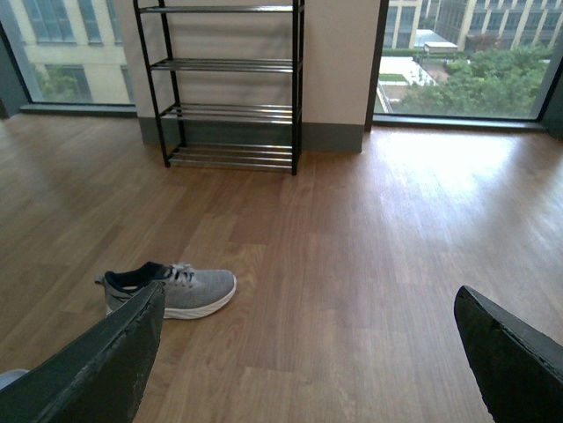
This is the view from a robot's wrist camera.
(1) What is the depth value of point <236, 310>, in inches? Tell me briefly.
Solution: The camera is separated from point <236, 310> by 29.7 inches.
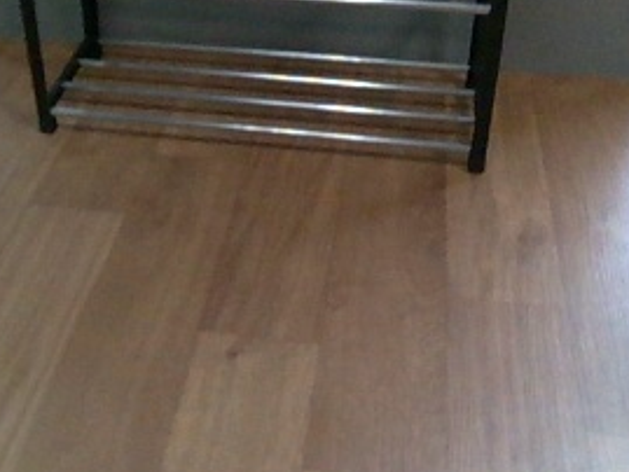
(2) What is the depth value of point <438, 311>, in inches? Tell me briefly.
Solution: The camera is separated from point <438, 311> by 33.3 inches.
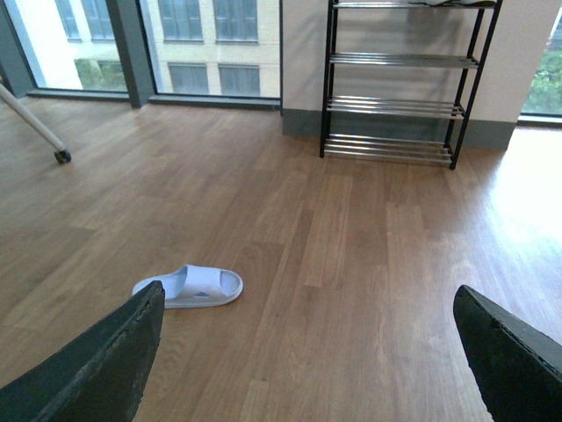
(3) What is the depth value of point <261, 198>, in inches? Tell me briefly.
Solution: The camera is separated from point <261, 198> by 45.0 inches.
